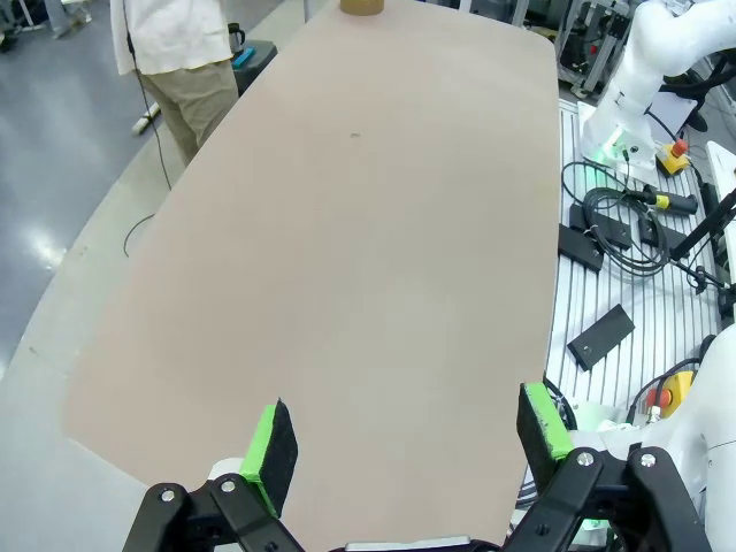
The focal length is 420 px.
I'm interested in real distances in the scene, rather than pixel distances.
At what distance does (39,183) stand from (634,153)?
8.619ft

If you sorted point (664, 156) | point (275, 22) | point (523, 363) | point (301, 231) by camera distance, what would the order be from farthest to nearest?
point (275, 22)
point (664, 156)
point (301, 231)
point (523, 363)

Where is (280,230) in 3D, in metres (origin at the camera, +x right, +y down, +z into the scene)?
(-0.121, -0.070, 0.579)

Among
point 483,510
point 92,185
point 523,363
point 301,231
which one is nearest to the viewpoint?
point 483,510

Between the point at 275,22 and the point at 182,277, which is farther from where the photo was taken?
the point at 275,22

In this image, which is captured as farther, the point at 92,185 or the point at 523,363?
the point at 92,185

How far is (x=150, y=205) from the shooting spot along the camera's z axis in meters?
1.681

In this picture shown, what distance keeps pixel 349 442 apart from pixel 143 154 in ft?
6.383

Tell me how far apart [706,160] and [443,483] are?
2851 mm

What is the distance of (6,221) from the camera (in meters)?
1.635

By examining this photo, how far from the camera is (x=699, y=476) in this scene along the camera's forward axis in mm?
318

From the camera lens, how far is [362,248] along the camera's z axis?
0.570 m

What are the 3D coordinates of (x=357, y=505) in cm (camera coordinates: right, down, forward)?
(-0.9, 25.1, 42.0)

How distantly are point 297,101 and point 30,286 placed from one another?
64.62 inches

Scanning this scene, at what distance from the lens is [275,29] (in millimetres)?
2468

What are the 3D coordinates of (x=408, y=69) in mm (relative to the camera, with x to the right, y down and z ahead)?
(88, -429, 773)

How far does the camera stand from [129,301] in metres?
0.519

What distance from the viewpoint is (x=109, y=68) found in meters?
2.219

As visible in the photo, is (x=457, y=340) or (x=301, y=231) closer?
(x=457, y=340)

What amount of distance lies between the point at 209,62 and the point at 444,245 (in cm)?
90.4

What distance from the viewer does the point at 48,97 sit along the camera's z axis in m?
2.118

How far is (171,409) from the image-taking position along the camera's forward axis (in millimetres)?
457

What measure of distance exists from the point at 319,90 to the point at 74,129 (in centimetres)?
211.2
